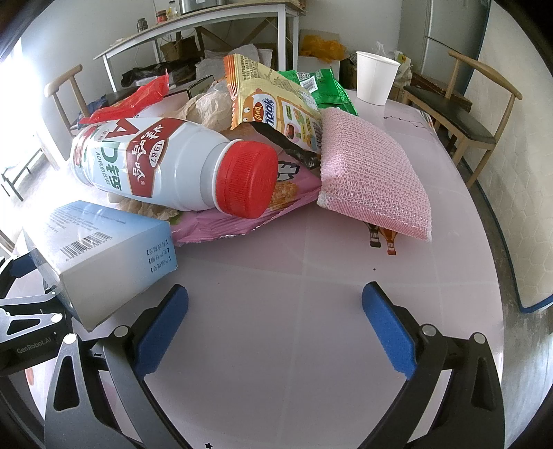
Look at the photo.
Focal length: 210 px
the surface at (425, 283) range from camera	4.2 in
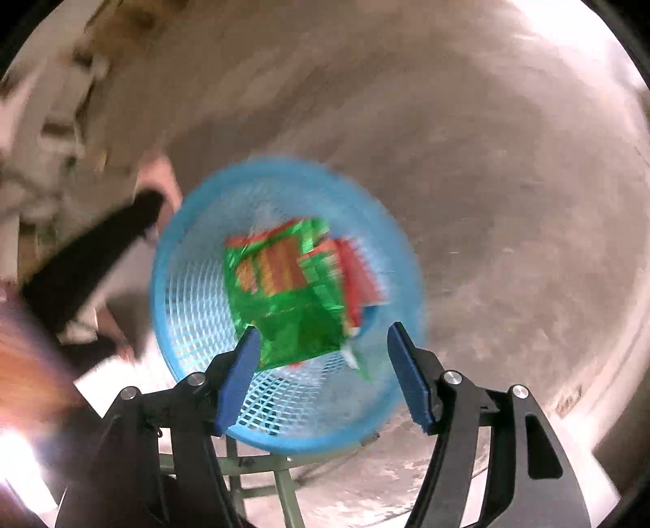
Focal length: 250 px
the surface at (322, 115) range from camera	15.0 in
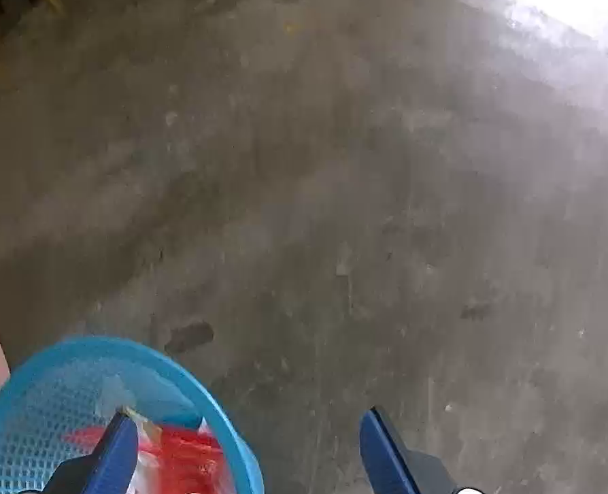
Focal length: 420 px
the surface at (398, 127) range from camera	23.5 in
